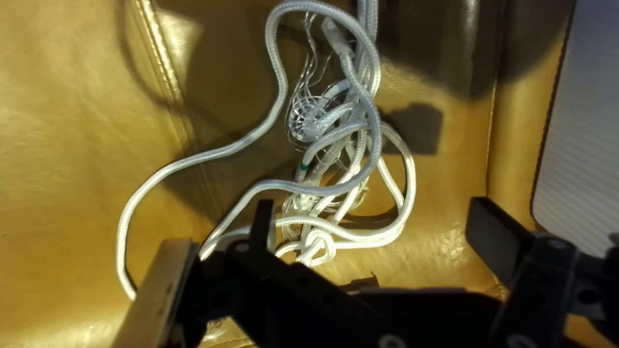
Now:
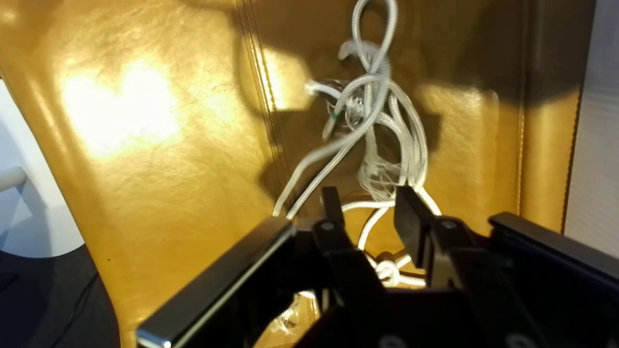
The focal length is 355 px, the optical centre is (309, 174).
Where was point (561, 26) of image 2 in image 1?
out of view
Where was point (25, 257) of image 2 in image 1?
out of view
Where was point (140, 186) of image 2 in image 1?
out of view
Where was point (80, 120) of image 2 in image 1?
out of view
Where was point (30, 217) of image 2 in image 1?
out of view
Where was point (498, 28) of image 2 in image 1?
out of view
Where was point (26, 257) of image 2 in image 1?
out of view
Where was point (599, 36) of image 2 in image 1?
out of view
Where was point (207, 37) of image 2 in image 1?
out of view
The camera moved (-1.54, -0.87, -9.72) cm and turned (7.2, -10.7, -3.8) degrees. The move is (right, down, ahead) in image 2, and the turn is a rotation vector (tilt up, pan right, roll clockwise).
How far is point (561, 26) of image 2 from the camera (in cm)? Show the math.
Match in image 1: out of view, so can't triangulate
Estimated depth ~ 28.1 cm
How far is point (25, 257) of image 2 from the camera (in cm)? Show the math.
Match in image 1: out of view, so can't triangulate
Estimated depth ~ 125.1 cm
